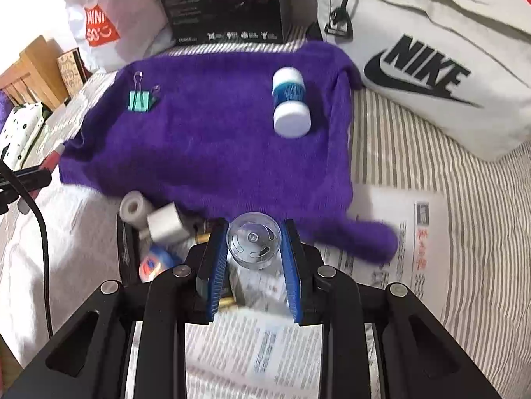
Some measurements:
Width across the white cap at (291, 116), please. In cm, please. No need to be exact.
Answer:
3 cm.
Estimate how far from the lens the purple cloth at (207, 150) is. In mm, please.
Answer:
247 mm.
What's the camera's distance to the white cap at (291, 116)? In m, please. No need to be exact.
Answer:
0.22 m.
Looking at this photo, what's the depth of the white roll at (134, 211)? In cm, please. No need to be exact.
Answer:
20 cm.
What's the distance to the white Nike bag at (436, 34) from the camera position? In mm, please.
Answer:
159 mm.
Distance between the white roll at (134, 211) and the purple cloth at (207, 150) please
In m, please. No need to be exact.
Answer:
0.10 m.
